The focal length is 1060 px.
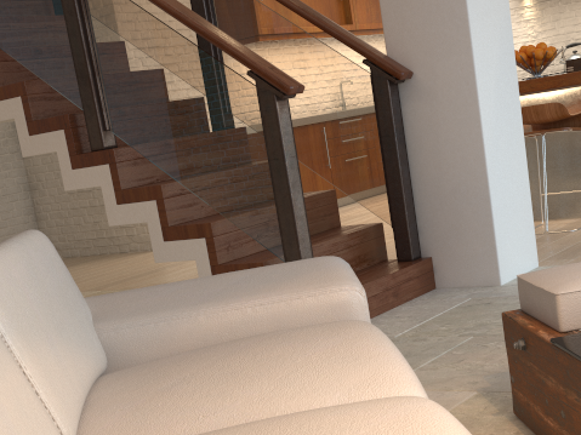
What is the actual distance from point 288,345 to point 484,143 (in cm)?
287

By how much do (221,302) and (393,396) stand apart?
3.11 ft

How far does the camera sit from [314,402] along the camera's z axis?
1938 mm

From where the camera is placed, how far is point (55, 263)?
2.59m

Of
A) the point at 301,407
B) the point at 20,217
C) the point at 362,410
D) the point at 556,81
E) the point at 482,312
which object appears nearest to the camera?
the point at 362,410

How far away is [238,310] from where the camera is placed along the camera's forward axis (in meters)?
2.68

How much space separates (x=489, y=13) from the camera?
16.6ft

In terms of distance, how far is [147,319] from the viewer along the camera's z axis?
8.81 ft

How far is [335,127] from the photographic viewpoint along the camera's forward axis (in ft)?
17.5

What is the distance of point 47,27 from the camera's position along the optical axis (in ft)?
16.7

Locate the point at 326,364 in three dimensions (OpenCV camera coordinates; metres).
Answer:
(0.07, 0.29, 2.10)

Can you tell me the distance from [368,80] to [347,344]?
3.11 meters

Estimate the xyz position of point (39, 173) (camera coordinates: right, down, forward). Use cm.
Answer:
(-236, -40, 1010)

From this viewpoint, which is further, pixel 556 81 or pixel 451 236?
pixel 556 81

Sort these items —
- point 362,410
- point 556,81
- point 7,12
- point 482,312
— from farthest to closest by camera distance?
point 556,81
point 7,12
point 482,312
point 362,410

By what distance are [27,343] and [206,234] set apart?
8.95 ft

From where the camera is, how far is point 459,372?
3.53 meters

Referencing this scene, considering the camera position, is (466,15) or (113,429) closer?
(113,429)

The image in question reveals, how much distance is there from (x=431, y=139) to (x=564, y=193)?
2.01 metres

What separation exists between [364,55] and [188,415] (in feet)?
11.1

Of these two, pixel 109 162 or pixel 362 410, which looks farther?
pixel 109 162

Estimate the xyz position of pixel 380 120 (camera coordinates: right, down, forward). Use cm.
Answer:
(43, -45, 513)

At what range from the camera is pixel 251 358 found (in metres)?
2.23
